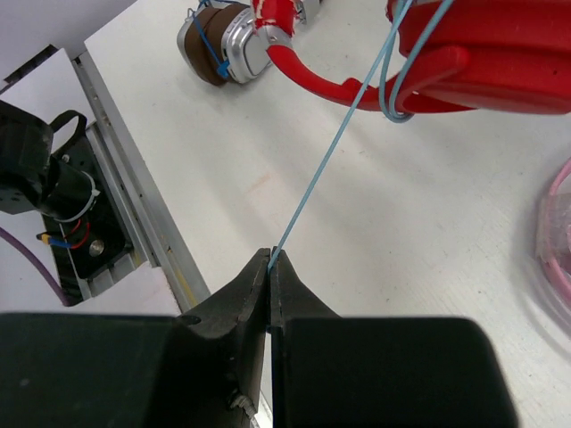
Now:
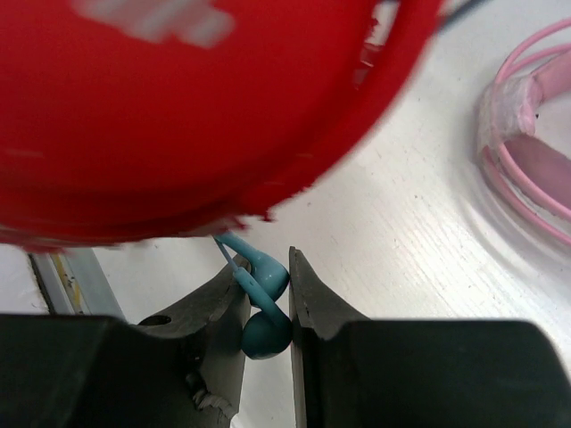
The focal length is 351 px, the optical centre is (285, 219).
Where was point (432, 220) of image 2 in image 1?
[494, 314]
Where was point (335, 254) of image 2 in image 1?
hidden
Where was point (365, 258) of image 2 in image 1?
hidden
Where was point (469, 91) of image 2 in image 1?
[531, 185]
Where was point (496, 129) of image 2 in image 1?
[548, 244]
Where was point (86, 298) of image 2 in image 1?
hidden
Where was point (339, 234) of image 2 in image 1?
hidden
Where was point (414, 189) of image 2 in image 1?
[477, 285]
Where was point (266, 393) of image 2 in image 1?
out of view
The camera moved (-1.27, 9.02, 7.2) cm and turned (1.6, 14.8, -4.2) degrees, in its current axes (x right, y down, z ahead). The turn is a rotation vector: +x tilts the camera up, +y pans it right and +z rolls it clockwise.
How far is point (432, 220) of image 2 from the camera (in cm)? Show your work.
Match in image 1: (494, 314)
Lens distortion: small
Corrected for the turn = (494, 314) rotated by (-1.6, -14.8, 4.2) degrees = (380, 325)
Shift in y = 325 - 220 = 105 px
Pixels from centre = 325 - 219 = 106 px
Depth = (focal length * move down - pixels from centre * move ahead) / shift = (351 * 9.02 - 106 * 7.2) / 105 = (3166.02 - 763.2) / 105 = 2402.82 / 105 = 22.9 cm
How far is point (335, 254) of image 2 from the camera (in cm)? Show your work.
Match in image 1: hidden, so can't triangulate
Depth ≈ 22.0 cm
